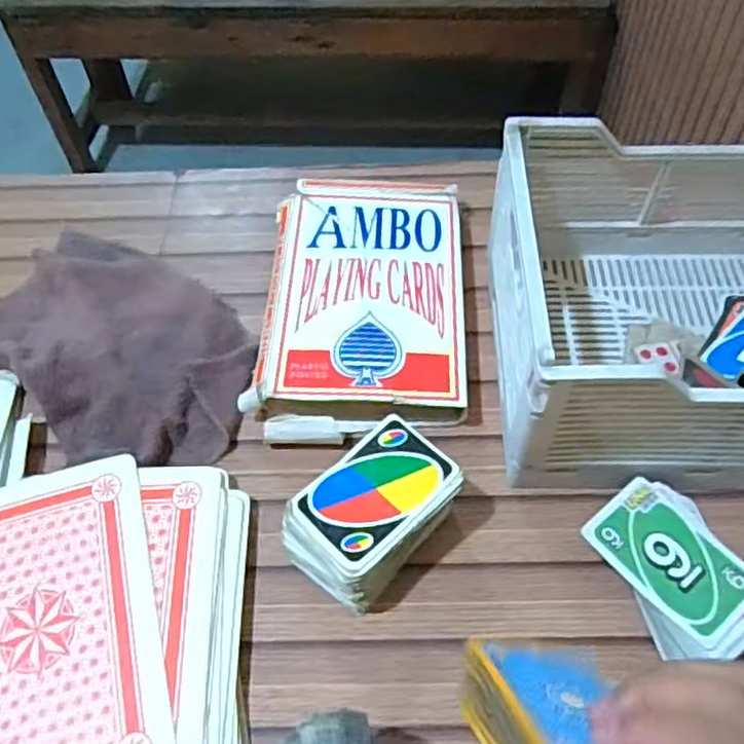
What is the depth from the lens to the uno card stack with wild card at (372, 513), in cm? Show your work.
Edge pixels: (428, 440), (313, 581)
True size parallel to the image plane ~ 10.4 cm
Size in pixels = sqrt((428 - 313)**2 + (581 - 440)**2) = 182 px
Focal length ~ 700 px
Distance = focal length * true size / size in pixels = 700 * 10.4 / 182 = 40.0 cm
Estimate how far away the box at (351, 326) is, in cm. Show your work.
Edge pixels: (341, 179), (341, 444)
True size parallel to the image plane ~ 18.7 cm
Size in pixels = 444 - 179 = 265 px
Distance = focal length * true size / size in pixels = 700 * 18.7 / 265 = 49.4 cm
